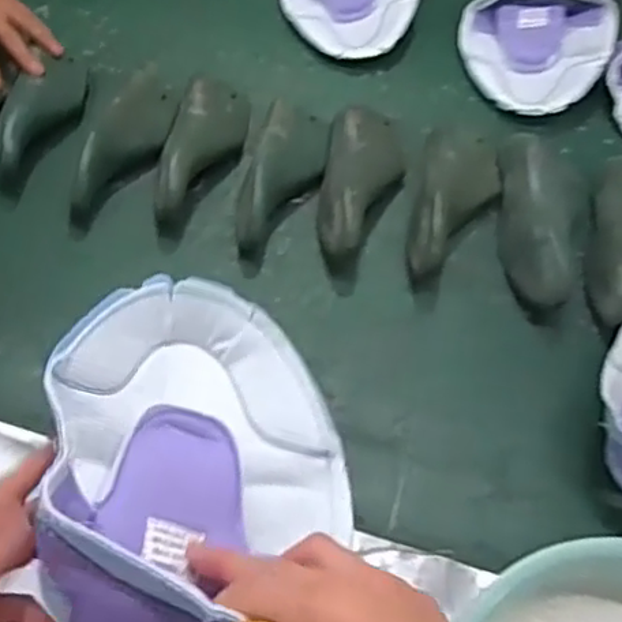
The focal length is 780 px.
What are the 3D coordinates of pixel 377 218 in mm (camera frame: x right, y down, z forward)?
(73, -104, 879)

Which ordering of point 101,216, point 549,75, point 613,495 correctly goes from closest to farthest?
point 613,495 → point 101,216 → point 549,75

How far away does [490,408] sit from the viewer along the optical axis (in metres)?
0.814

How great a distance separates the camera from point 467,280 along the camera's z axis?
870 mm

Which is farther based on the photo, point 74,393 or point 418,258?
point 418,258

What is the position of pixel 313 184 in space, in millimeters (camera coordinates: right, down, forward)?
(2, -145, 891)

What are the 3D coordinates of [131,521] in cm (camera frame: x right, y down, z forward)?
(-8.7, 10.0, 38.4)

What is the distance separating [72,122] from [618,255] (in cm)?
62.2

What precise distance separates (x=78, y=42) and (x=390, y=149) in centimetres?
42.0

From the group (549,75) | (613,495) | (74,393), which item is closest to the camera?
(74,393)

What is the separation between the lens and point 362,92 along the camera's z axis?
948 mm

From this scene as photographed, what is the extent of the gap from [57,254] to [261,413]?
1.604ft

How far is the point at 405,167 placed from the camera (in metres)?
0.924

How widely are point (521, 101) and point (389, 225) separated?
0.239m

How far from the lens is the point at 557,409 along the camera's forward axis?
807 mm

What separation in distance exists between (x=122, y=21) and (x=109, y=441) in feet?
2.462

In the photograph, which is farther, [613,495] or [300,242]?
[300,242]

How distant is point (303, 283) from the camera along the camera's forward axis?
849 millimetres

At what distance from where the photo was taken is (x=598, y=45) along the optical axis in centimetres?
94.3

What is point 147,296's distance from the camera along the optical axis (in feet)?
1.379

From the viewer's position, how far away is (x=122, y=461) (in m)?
0.389

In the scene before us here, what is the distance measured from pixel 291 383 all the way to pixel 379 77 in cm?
62.1
